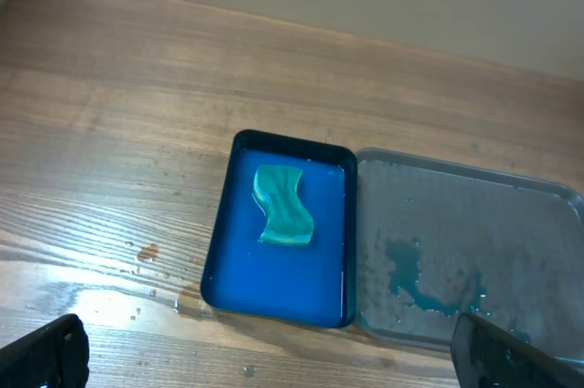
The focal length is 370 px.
Operator: left or right of the jaws: the sponge at (288, 227)
1. right
2. left
Robot: 1
Operator: Estimate how much forward motion is left before the fingertips draw level with the sponge at (288, 227).
1. 199 mm
2. 350 mm
3. 616 mm
4. 113 mm
Robot: 2
